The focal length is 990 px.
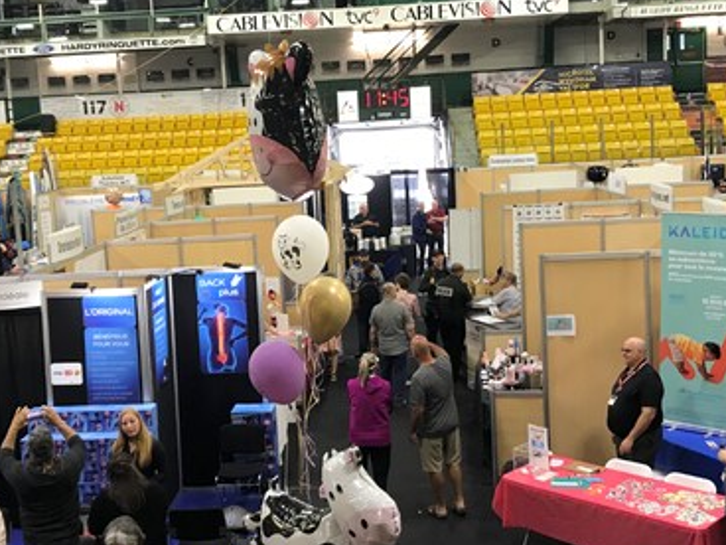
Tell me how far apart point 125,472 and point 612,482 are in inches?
115

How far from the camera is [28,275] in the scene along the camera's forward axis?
23.4ft

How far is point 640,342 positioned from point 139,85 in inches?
778

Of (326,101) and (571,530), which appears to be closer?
(571,530)

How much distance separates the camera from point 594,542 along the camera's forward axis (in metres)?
5.88

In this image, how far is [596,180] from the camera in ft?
41.7

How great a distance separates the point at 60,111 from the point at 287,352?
60.7 ft

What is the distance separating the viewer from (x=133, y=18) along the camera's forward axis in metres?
21.3

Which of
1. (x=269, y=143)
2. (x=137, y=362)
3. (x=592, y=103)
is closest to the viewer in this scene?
(x=269, y=143)

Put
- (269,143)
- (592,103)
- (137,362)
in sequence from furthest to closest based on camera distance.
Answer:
(592,103), (137,362), (269,143)

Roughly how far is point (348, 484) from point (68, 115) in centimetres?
2006

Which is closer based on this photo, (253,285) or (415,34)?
(253,285)

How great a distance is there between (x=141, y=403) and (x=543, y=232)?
3414 millimetres

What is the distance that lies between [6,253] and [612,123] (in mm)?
11957

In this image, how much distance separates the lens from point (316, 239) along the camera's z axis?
636cm

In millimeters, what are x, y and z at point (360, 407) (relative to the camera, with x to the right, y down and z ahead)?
(-22, 913, 6708)

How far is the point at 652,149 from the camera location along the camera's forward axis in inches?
707

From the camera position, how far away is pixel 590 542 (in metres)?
5.90

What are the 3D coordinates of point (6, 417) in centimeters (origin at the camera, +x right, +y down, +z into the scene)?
(-246, 100, 674)

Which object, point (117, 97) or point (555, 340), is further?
point (117, 97)

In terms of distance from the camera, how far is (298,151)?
16.8ft

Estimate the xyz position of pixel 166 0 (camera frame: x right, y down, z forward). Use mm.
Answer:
(-5044, -6971, 25126)

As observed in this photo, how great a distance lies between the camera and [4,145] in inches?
839
